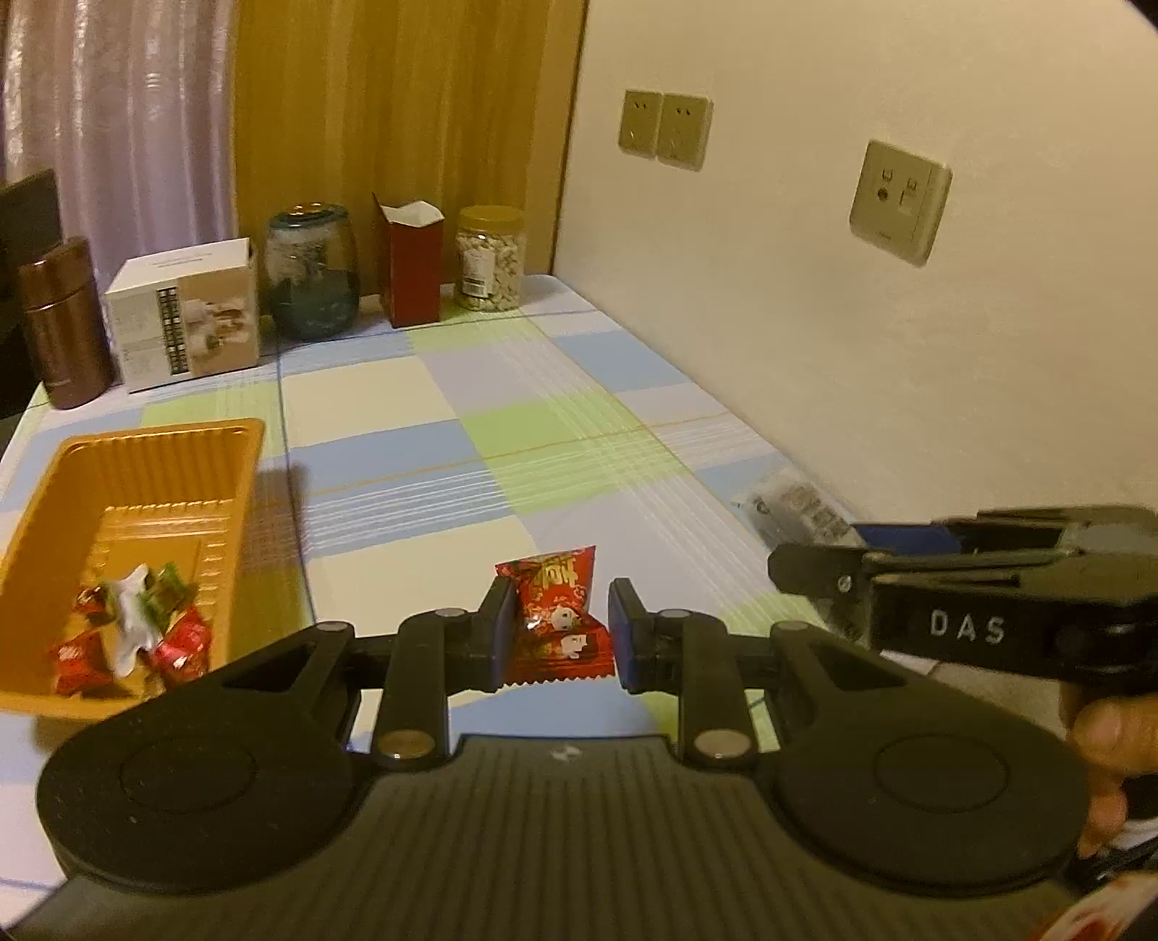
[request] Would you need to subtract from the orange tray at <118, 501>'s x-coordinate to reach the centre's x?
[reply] No
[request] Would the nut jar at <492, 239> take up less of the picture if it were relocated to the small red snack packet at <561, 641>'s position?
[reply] No
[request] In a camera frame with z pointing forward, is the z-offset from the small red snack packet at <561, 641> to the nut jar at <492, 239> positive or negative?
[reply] Positive
